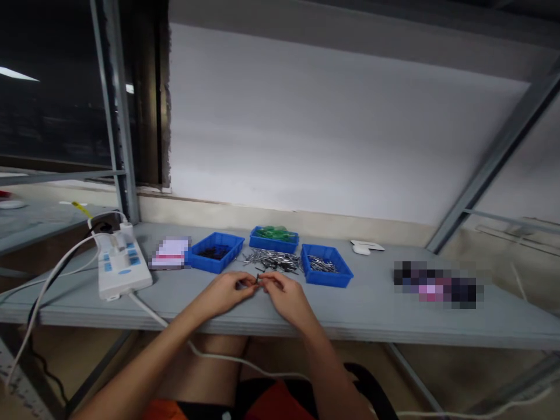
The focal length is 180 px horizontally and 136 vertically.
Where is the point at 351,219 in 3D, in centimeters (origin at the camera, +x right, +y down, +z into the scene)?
(26.0, 4.7, 70.8)

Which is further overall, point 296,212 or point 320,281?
point 296,212

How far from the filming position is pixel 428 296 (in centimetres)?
47.3

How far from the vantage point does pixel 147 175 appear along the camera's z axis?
576mm

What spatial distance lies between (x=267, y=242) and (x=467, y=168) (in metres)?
0.728

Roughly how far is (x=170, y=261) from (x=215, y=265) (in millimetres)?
115

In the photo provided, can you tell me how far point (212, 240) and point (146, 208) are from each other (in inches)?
12.58

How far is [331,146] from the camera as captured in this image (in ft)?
2.018

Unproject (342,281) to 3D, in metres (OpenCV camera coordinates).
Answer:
(0.134, 0.210, 0.420)

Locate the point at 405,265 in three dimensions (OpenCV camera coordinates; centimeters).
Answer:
(30.7, 18.3, 49.0)

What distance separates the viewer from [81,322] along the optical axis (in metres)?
0.306

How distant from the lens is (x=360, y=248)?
637 mm

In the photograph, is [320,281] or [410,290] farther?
[410,290]

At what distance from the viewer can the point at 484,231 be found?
0.779 m

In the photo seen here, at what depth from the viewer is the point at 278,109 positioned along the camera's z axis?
563mm

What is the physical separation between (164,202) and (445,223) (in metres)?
1.022

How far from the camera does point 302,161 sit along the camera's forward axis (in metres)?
0.616

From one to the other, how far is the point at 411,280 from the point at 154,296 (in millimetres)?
573

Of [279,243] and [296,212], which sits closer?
[279,243]

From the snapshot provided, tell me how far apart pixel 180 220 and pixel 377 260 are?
68.8 cm

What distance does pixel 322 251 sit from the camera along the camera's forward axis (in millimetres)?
547
